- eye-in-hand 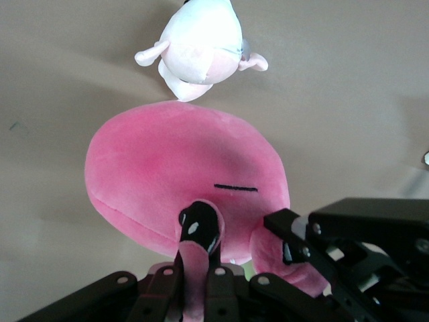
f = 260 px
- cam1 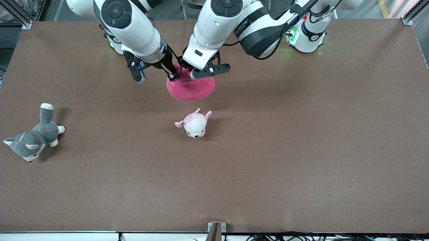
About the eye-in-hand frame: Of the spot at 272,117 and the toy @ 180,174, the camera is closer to the toy @ 180,174.
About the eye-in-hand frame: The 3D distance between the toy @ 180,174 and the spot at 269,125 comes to 388 millimeters.
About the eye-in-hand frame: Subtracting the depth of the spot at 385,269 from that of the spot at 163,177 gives 37 millimeters.
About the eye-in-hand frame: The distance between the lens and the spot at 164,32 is 301 millimeters.
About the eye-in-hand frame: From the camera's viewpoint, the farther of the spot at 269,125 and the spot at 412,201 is the spot at 269,125.
